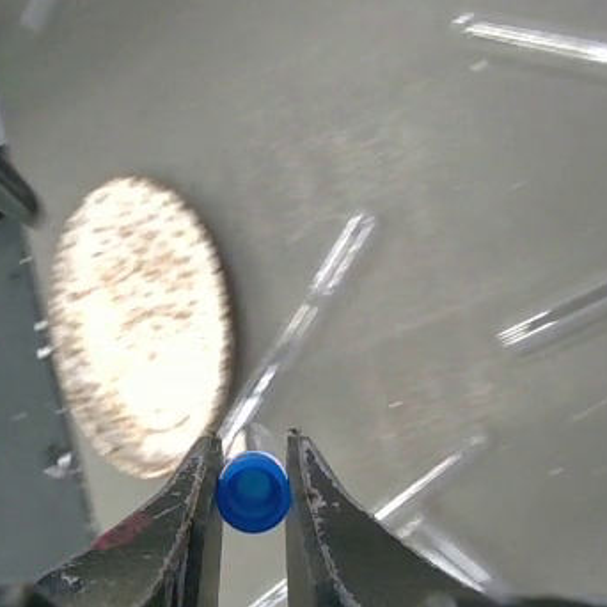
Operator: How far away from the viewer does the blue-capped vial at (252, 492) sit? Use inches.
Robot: 5.2 inches
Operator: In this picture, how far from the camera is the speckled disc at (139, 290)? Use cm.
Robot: 39.8 centimeters
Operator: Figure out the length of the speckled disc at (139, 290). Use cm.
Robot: 17.2 centimeters
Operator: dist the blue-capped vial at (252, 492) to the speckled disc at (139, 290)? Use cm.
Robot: 28.4 centimeters
